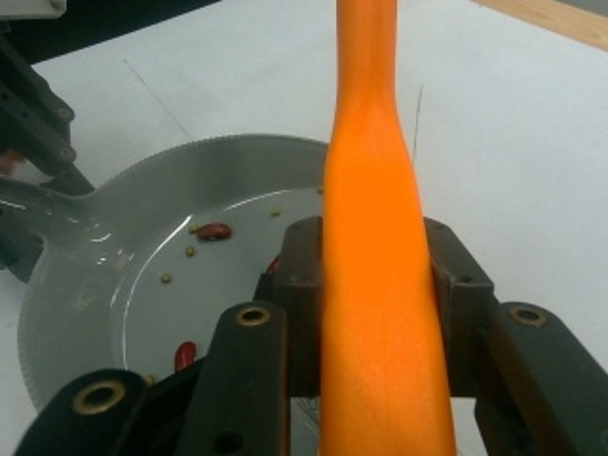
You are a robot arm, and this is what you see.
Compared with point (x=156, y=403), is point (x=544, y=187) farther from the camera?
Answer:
Yes
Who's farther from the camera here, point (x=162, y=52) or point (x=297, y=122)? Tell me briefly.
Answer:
It's point (x=162, y=52).
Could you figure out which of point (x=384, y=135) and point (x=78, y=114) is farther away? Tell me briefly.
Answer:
It would be point (x=78, y=114).
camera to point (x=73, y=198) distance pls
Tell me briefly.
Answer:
Somewhere near 204 millimetres.
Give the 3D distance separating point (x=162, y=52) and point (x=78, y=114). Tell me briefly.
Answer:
I get 98 millimetres.
